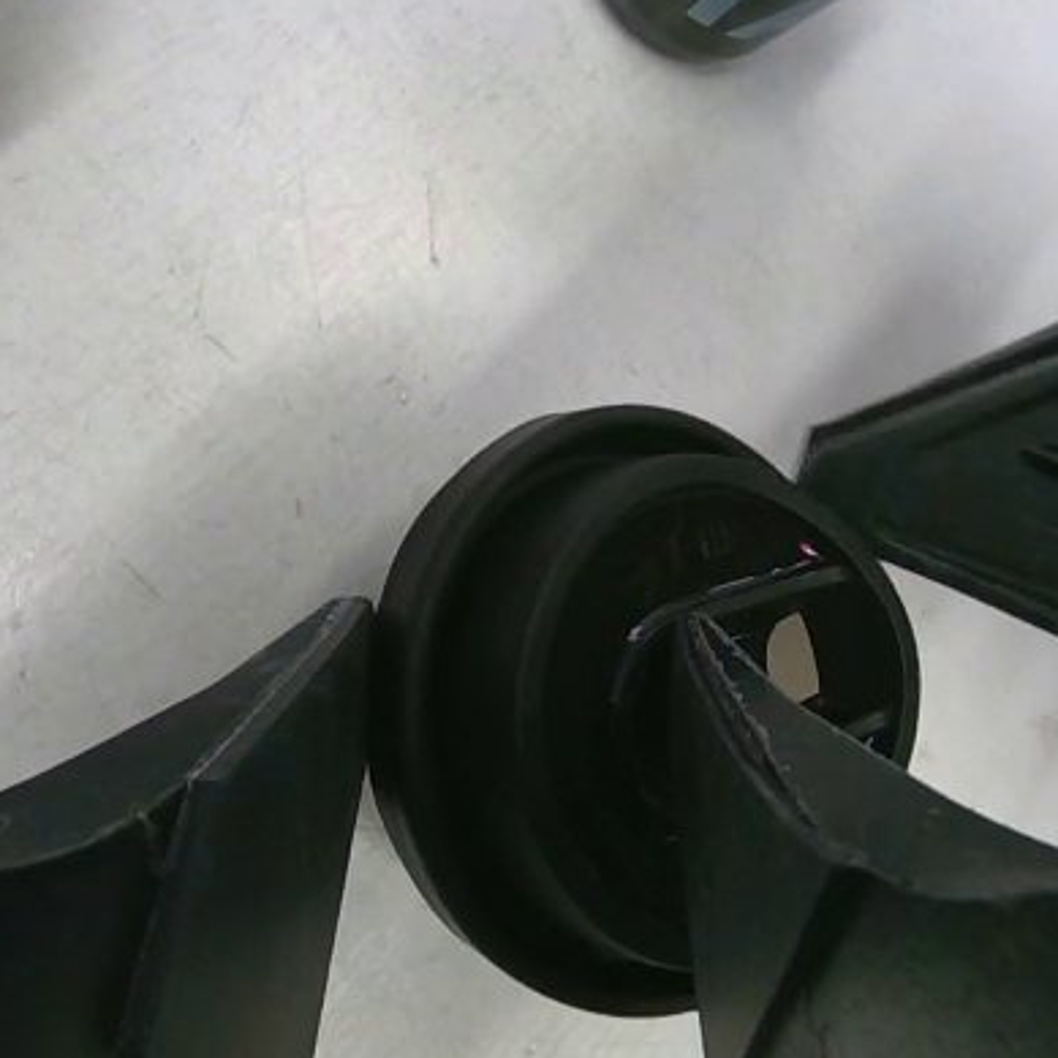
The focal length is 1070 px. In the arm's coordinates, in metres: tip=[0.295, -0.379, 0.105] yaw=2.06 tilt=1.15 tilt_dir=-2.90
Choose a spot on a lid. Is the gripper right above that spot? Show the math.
Lid: pixel (504, 825)
Spot straight below the gripper: (516, 632)
Error right in the picture ≈ -0.004 m
Error up in the picture ≈ -0.025 m
Picture right, in the arm's axes = (cos(yaw), sin(yaw)) = (cos(2.06), sin(2.06)) = (-0.470, 0.883)
Picture up, in the arm's axes = (-sin(yaw), cos(yaw)) = (-0.883, -0.470)
Move = error right × picture right + error up × picture up = -0.004 × (-0.470, 0.883) + (-0.025) × (-0.883, -0.470) = (0.024, 0.008) m
Goal = tip + move = (0.295, -0.379) + (0.024, 0.008) = (0.319, -0.371) m
Length of the move = √(0.024² + 0.008²) = 0.025 m
Lined up (within 0.02 m)? 0.025 ≥ 0.02, so no
